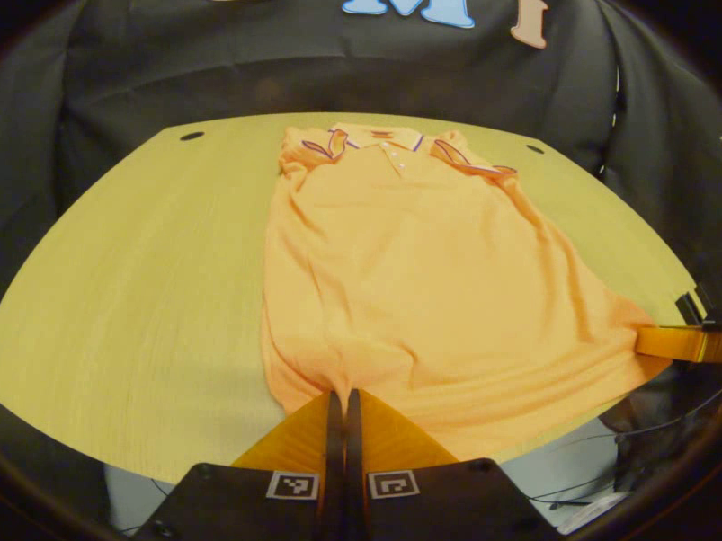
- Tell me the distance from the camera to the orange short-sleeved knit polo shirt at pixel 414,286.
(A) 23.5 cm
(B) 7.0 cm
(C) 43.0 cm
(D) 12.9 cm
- (A) 23.5 cm
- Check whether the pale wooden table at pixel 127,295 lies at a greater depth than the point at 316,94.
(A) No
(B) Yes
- (A) No
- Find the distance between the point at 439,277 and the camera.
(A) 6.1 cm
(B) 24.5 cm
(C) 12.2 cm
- (B) 24.5 cm
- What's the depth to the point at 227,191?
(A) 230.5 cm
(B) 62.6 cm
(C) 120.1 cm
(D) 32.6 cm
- (D) 32.6 cm
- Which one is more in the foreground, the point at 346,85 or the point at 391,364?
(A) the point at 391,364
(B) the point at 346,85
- (A) the point at 391,364
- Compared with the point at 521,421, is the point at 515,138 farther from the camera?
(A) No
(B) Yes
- (B) Yes
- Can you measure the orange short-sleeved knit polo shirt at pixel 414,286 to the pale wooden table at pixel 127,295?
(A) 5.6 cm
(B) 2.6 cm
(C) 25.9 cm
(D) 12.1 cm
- (C) 25.9 cm
